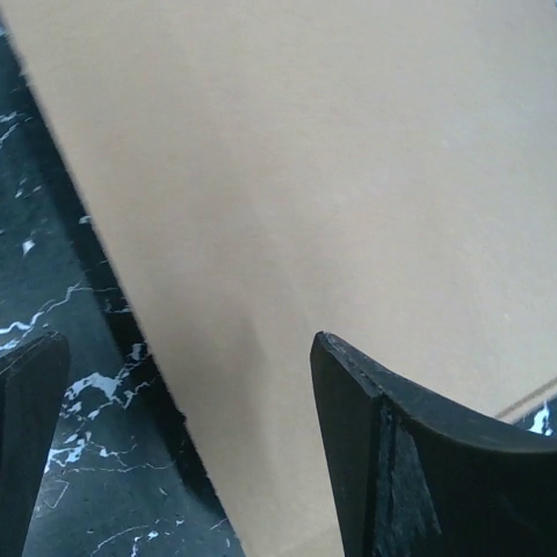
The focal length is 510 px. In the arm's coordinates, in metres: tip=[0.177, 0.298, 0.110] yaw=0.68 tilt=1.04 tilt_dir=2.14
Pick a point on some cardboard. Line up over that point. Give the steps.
Cardboard: pixel (351, 168)
Spot straight below the gripper: (173, 347)
Offset right in the image ≈ 0.071 m
Offset up in the image ≈ 0.071 m
Image right, in the arm's axes = (cos(yaw), sin(yaw)) = (cos(0.68), sin(0.68)) = (0.778, 0.629)
Image up, in the arm's axes = (-sin(yaw), cos(yaw)) = (-0.629, 0.778)
Move = offset right × image right + offset up × image up = 0.071 × (0.778, 0.629) + 0.071 × (-0.629, 0.778) = (0.011, 0.100) m
Target = tip + move = (0.177, 0.298) + (0.011, 0.100) = (0.188, 0.398) m
Length of the move = √(0.011² + 0.100²) = 0.101 m
Lined up to begin with (within 0.02 m)? 0.101 ≥ 0.02, so no
